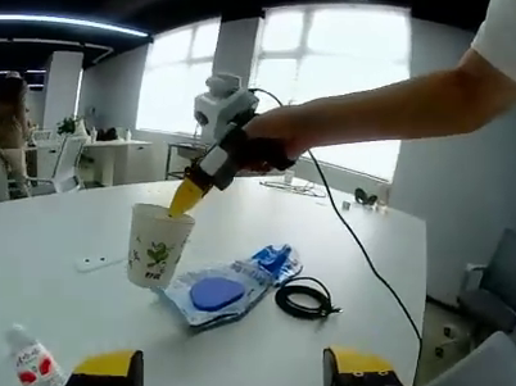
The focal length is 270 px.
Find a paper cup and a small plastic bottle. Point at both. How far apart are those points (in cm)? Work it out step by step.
Paper cup: pixel (158, 236), depth ~ 26.4 cm
Small plastic bottle: pixel (39, 371), depth ~ 19.0 cm
Gap in the image plane ~ 17.8 cm
Depth gap = 26.4 - 19.0 = 7.4 cm
Distance = sqrt(gap in the image plane**2 + depth gap**2) = sqrt(17.8**2 + 7.4**2) = 19.3 cm
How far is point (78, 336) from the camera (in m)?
0.315
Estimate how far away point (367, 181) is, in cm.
222.3
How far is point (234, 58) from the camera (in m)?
2.837
